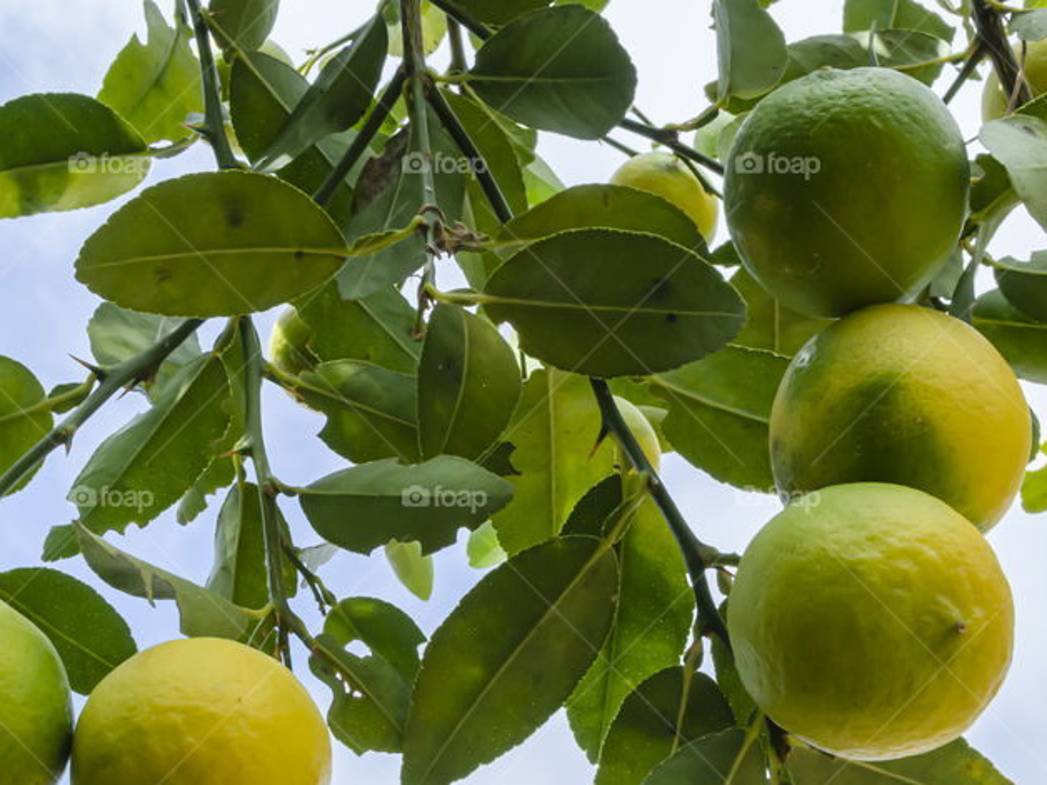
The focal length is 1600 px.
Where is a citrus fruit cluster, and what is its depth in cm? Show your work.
Pixel: (874, 429)
Edge pixels: (849, 74), (889, 754)
Size in the image = sqrt((889 - 849)^2 + (754 - 74)^2) = 681 px
Physical size ≈ 13.0 cm
Depth = focal length * physical size / size in the image = 1600 * 13.0 / 681 = 30.5 cm
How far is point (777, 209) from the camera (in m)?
0.32
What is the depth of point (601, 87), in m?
0.40
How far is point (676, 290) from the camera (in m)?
0.32
